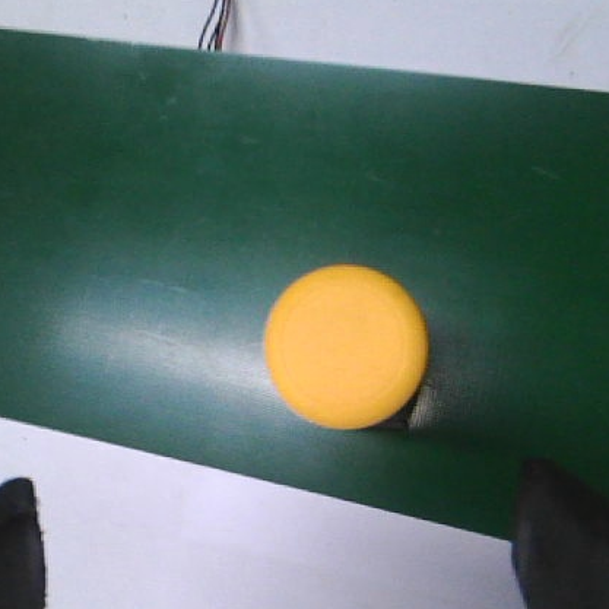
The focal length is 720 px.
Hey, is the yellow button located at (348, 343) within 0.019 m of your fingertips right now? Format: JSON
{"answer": false}
